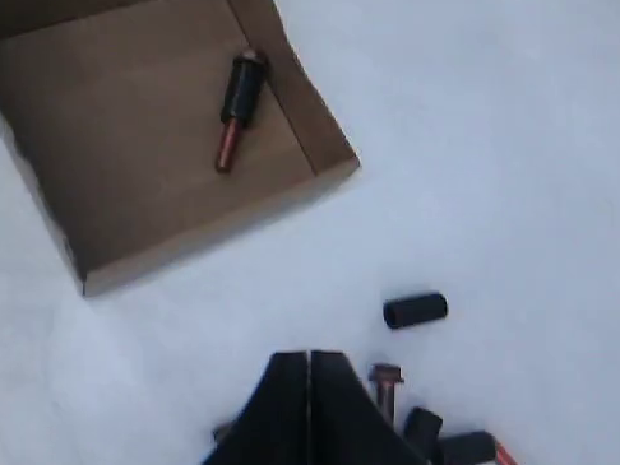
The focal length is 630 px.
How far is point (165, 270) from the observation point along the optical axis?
334 mm

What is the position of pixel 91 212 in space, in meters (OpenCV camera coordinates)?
(-0.112, -0.010, 0.323)

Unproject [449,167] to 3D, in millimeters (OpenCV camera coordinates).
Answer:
(89, -42, 404)

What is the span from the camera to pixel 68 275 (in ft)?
1.044

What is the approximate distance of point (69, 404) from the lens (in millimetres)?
308

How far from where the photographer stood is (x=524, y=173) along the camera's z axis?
1.383 feet

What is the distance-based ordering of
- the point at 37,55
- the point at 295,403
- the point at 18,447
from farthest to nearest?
the point at 37,55, the point at 18,447, the point at 295,403

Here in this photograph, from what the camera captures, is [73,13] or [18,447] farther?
[73,13]

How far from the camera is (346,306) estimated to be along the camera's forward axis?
36.3 centimetres

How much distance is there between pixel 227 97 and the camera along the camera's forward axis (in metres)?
0.338

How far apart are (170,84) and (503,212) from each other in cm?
22.2

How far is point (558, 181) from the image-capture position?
42.9cm

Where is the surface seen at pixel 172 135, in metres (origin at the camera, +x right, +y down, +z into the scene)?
(-0.076, -0.054, 0.347)

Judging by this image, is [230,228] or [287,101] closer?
[230,228]

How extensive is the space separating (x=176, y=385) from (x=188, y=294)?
0.047 metres

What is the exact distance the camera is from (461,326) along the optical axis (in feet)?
1.260

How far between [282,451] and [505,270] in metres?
0.345

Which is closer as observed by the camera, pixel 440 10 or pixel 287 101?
pixel 287 101

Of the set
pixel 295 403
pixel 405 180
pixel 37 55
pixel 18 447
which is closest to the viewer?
pixel 295 403

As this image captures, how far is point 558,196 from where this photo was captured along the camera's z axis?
16.80 inches

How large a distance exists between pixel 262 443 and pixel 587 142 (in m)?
0.422

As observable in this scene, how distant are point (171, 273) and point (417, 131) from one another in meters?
0.179

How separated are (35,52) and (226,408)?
0.213 metres
